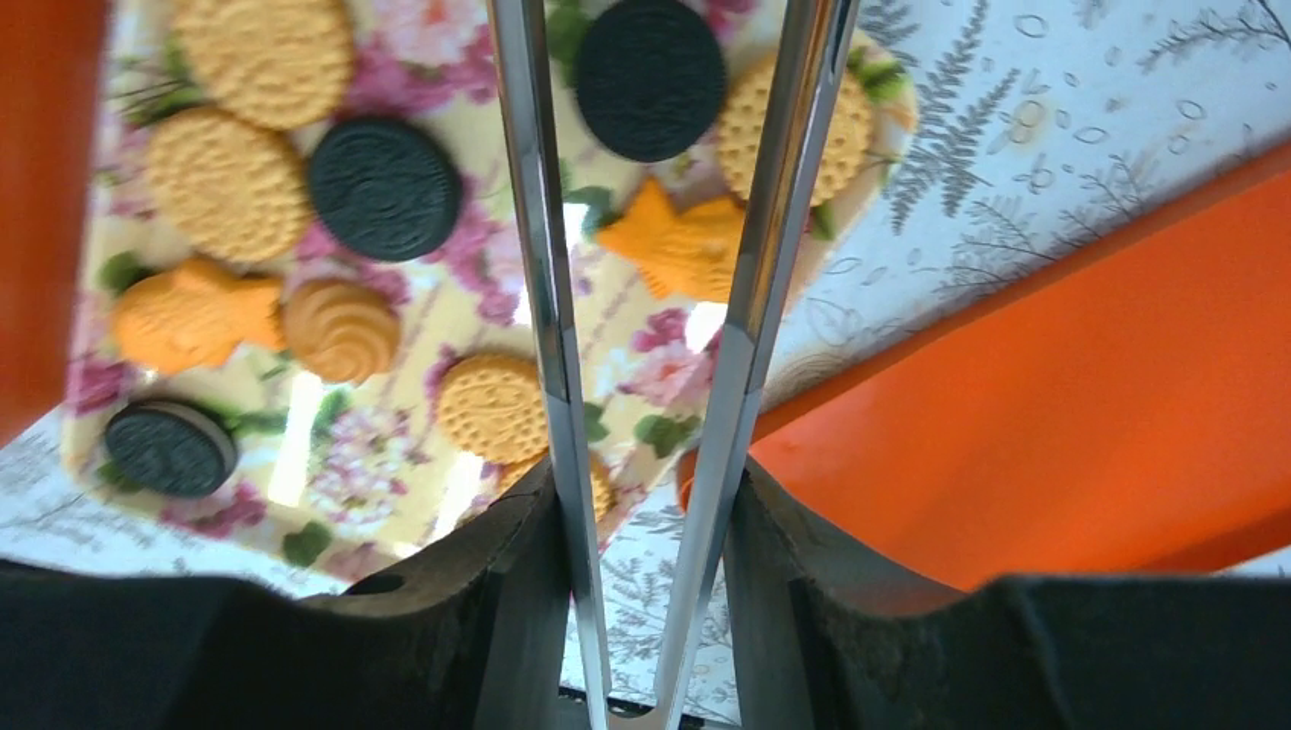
Estimate the physical length of the orange cookie at (195, 311) from the picture. I need it in cm.
5.9

which one closer to camera, the flowered tray at (352, 487) or the black cookie at (382, 174)?
black cookie

For the log: distance between the black cookie at (382, 174) and the golden cookie at (226, 171)? I need it in cm.
4.9

What is the true 3D distance from the orange cookie at (195, 311) to the flowered tray at (352, 487)? I need it in cm.
10.0

